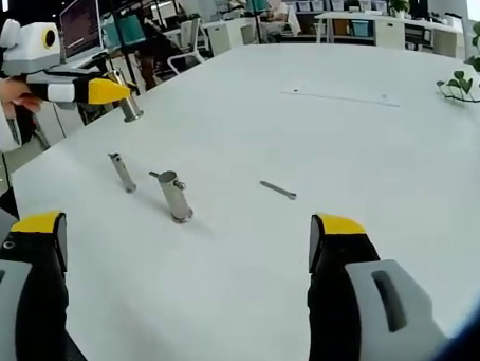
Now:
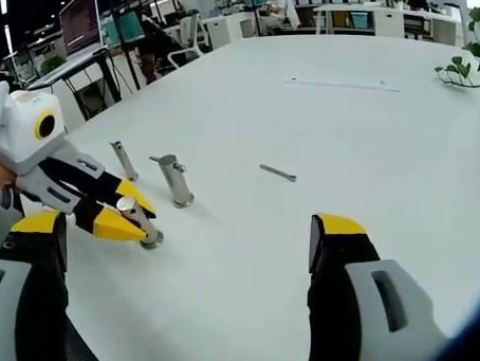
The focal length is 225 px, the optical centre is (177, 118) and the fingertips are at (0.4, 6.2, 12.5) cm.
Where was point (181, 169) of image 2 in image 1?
[181, 187]
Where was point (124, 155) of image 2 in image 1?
[122, 167]
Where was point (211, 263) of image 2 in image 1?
[209, 278]
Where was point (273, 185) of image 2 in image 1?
[273, 202]
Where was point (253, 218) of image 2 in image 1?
[251, 235]
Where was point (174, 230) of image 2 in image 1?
[172, 244]
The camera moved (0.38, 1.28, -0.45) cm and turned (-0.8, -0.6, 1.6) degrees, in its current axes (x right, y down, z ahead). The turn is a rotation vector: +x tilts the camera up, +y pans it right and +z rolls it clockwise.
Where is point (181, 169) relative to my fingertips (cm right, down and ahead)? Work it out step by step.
Same point in image 1: (181, 187)
Lens distortion: too large to triangulate
Depth ≈ 22.1 cm
Right of the camera ≈ 0.4 cm
Down from the camera ≈ 5.2 cm
From the fingertips = (right, down, depth) - fingertips = (0.4, 5.2, 22.1) - (0.4, 6.2, 12.5) = (0.0, -1.0, 9.6) cm
If I closed now, would that point be between the fingertips? no
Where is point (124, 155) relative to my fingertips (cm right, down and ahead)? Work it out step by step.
Same point in image 1: (122, 167)
Lens distortion: small
With the camera's turn undone = (122, 167) rotated by (0.8, 0.6, -1.6) degrees = (126, 165)
Disparity in y = 165 - 155 = 10 px
Pixels from centre = 165 - 118 = 47 px
Depth = (focal length × move down - pixels from centre × move ahead) / disparity = (225 × 1.28 - 47 × (-0.45)) / 10 = (288 - (-21.15)) / 10 = 309.15 / 10 = 30.9 cm
Right of the camera ≈ -7.5 cm
Down from the camera ≈ 5.2 cm
From the fingertips = (right, down, depth) - fingertips = (-7.5, 5.2, 30.9) - (0.4, 6.2, 12.5) = (-7.9, -1.0, 18.4) cm
If I closed now, would that point be between the fingertips? no
